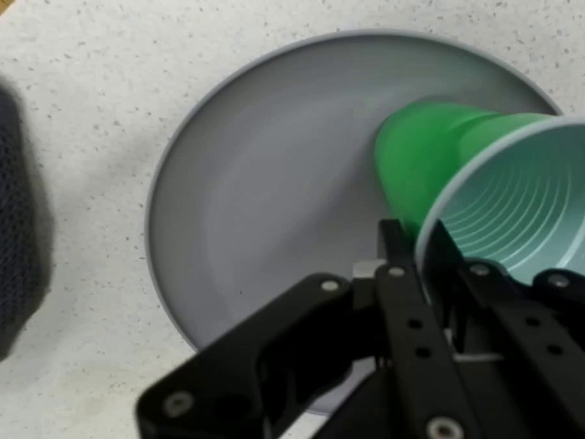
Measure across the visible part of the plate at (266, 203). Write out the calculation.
Real size ≈ 22.4 cm
Edges: (154, 282), (458, 43)
Apparent size = √((458 - 154)² + (282 - 43)²) = 387 px
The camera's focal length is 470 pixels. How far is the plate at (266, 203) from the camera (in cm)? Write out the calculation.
Depth = focal length × real size / apparent size = 470 × 22.4 / 387 = 27.2 cm
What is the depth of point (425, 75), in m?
0.248
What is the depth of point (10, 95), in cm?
25.3
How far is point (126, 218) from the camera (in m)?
0.290
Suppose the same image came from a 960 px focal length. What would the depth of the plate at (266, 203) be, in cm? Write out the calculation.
Depth = focal length × real size / apparent size = 960 × 22.4 / 387 = 55.6 cm
